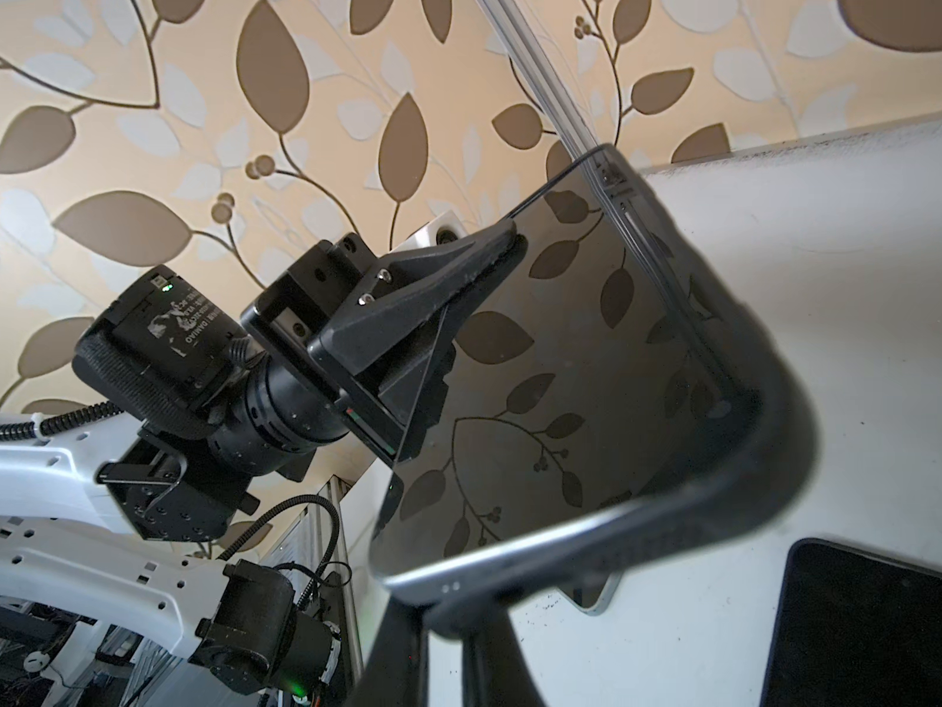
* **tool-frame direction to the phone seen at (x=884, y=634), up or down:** down
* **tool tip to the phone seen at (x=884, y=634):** 24.3 centimetres
